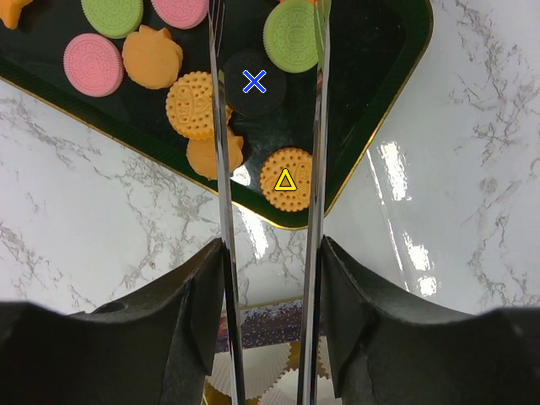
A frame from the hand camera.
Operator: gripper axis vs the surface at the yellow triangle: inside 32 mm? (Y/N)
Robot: N
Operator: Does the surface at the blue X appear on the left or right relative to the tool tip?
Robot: left
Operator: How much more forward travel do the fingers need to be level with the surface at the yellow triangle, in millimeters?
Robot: 90 mm
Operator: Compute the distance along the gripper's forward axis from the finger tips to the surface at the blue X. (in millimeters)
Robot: 125 mm
